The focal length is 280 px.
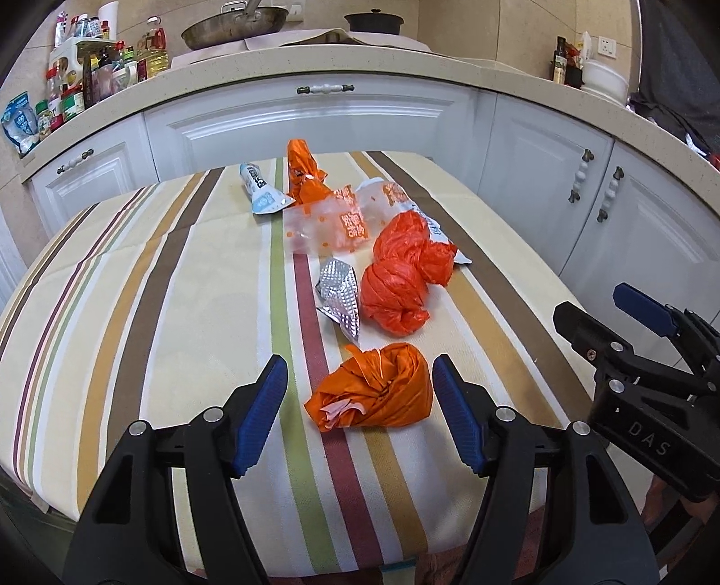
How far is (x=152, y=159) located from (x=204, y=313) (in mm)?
502

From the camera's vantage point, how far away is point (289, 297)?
194 millimetres

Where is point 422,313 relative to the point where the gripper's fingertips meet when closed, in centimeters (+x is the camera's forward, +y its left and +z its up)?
(3.4, -3.7, 2.1)

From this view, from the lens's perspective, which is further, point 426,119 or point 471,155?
point 471,155

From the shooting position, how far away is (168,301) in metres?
0.19

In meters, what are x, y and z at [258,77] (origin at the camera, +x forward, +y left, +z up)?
(0.388, 0.197, 0.410)

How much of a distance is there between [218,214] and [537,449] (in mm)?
342

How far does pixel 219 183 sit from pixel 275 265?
0.25 metres

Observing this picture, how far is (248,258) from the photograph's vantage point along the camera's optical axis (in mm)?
225

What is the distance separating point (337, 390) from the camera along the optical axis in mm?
114

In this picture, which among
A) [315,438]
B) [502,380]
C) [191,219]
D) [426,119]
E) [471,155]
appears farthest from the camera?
[471,155]

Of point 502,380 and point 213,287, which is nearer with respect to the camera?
point 502,380

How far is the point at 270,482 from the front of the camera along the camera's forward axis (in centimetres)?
10.4

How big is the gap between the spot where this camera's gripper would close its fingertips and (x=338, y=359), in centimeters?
3.2

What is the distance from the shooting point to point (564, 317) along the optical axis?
11.5cm

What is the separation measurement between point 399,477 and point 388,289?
100mm

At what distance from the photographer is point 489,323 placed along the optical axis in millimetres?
179

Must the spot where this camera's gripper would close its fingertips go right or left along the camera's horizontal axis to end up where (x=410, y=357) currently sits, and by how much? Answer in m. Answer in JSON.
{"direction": "right", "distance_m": 0.021}

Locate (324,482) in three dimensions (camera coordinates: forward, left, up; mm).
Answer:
(107, 17, -90)

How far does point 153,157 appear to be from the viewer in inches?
16.43

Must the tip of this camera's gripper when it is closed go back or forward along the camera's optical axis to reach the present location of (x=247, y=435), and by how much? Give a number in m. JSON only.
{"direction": "back", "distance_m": 0.061}

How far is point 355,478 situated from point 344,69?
24.55 inches

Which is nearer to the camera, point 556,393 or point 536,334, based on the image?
point 556,393

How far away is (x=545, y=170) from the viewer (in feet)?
1.53

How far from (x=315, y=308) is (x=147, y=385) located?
130mm

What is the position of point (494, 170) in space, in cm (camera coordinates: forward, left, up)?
(62.2, -35.1, 31.7)

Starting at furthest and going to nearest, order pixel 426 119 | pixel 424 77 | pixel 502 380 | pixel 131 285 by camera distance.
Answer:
pixel 426 119 > pixel 424 77 > pixel 131 285 > pixel 502 380
